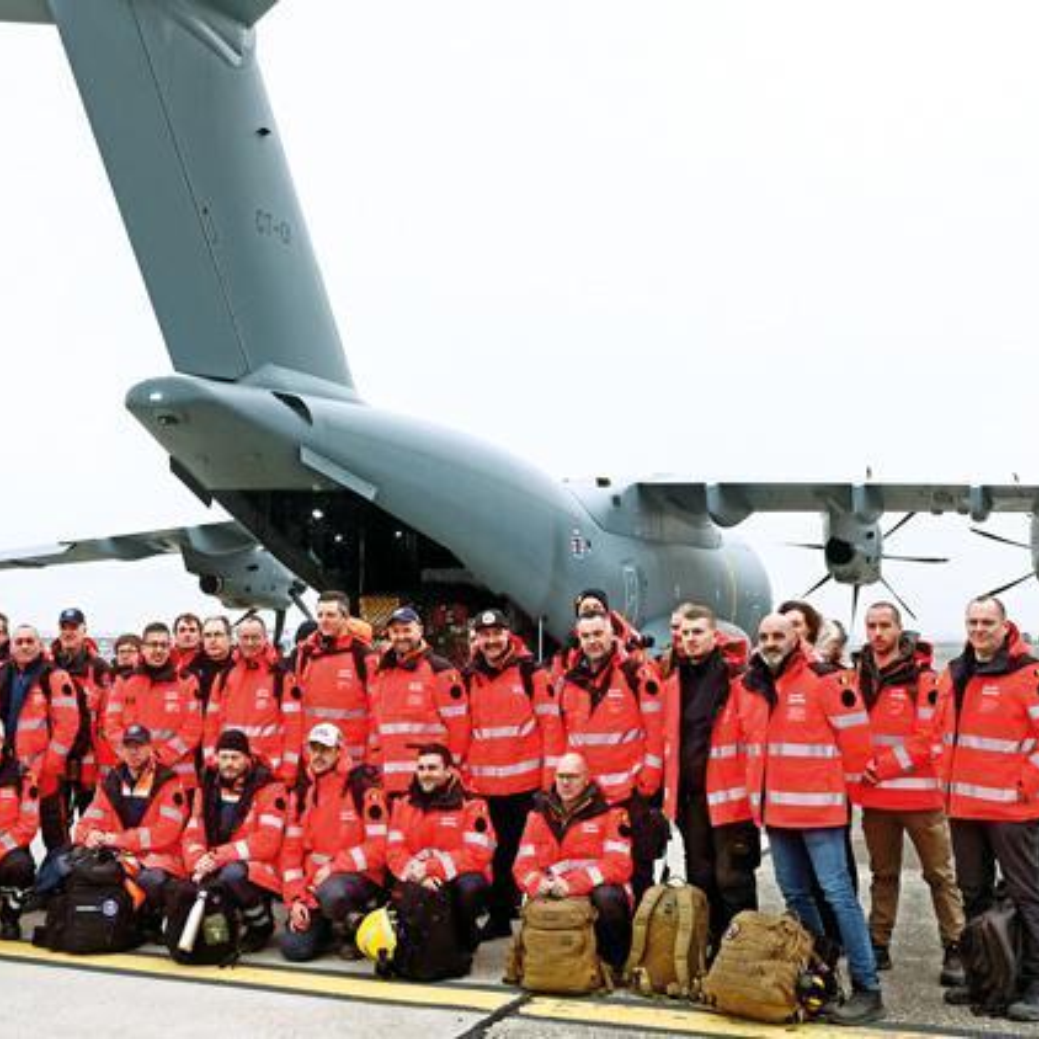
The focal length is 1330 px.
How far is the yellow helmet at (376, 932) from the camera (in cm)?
598.8
